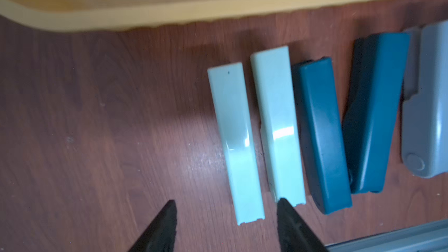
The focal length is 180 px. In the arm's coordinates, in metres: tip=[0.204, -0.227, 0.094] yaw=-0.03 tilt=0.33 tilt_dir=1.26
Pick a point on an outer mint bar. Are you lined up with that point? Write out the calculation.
Outer mint bar: pixel (235, 141)
Where the gripper would land: (224, 157)
Offset right in the image: about 0.010 m
Offset up in the image: about 0.012 m
Image right, in the arm's axes = (cos(yaw), sin(yaw)) = (cos(-0.03), sin(-0.03)) = (1.000, -0.030)
Image up, in the arm's axes = (-sin(yaw), cos(yaw)) = (0.030, 1.000)
Move = offset right * image right + offset up * image up = 0.010 * (1.000, -0.030) + 0.012 * (0.030, 1.000) = (0.010, 0.012) m
Goal = tip + move = (0.204, -0.227) + (0.010, 0.012) = (0.214, -0.215) m
Distance to move = sqrt(0.010^2 + 0.012^2) = 0.016 m
Lined up (within 0.02 m)? 0.016 < 0.02, so yes
